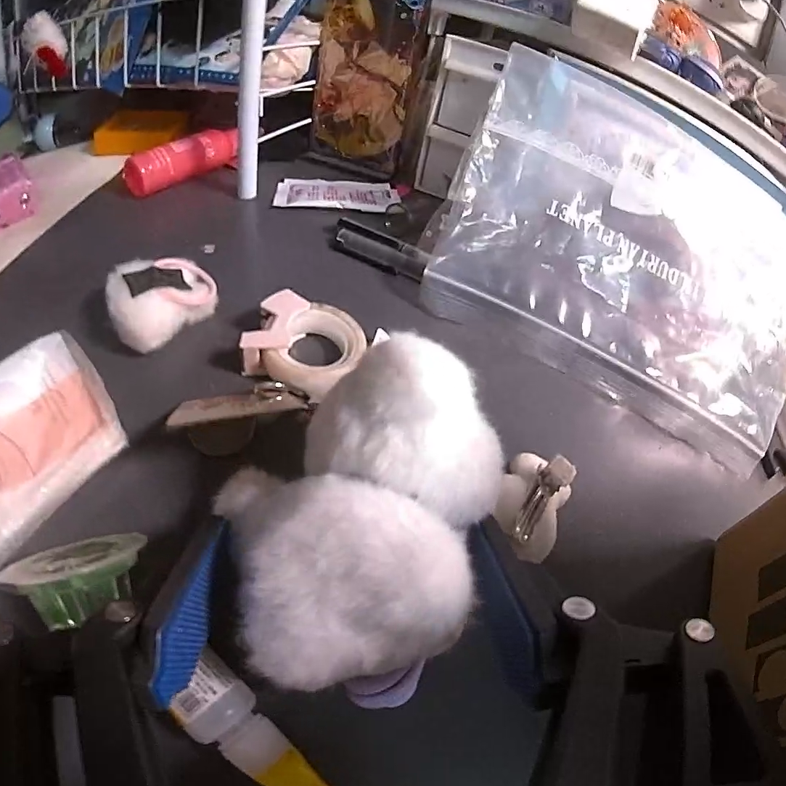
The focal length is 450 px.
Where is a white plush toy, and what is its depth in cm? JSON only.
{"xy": [400, 424], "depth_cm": 10.1}
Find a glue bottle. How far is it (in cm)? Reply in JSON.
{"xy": [215, 709], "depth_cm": 8.8}
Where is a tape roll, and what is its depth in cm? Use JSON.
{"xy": [332, 322], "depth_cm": 19.1}
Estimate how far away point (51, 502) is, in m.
0.13
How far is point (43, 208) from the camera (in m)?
0.25
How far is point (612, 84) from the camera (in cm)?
17.2
